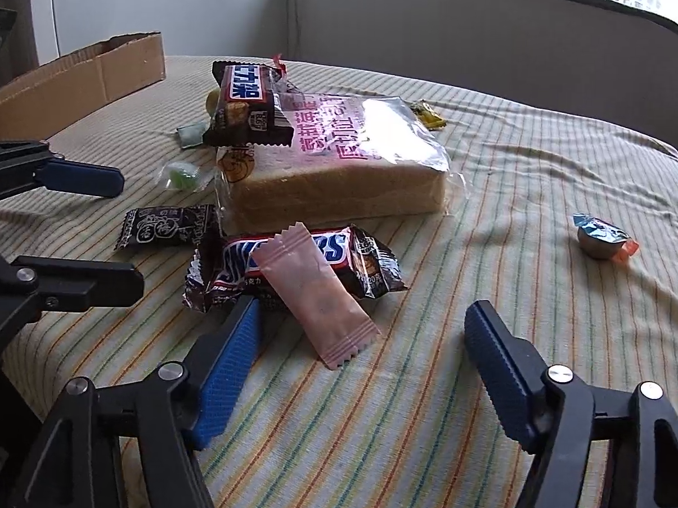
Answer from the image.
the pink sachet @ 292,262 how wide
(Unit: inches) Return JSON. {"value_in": 0.8}
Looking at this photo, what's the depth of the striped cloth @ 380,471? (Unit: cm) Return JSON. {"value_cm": 7.8}
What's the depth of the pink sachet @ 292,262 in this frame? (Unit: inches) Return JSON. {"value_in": 4.3}
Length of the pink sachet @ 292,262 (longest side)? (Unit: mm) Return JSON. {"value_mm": 48}
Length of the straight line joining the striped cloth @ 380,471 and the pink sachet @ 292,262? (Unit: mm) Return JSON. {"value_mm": 71}
